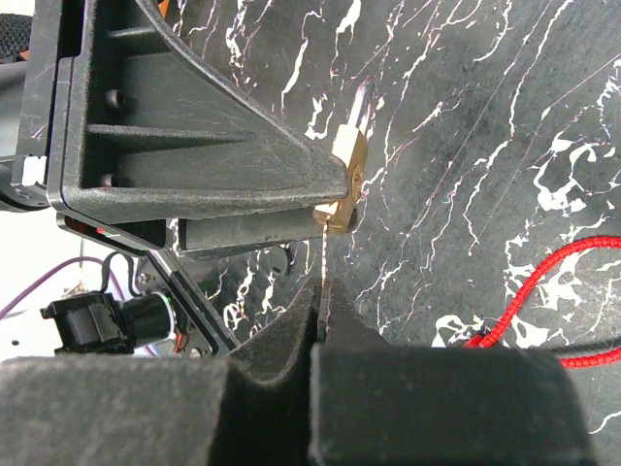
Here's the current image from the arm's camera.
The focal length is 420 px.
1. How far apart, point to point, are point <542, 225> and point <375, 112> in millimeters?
138 mm
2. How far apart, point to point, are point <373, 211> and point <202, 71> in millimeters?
196 mm
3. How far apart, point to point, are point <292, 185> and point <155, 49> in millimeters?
70 mm
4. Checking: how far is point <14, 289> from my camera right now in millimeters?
779 mm
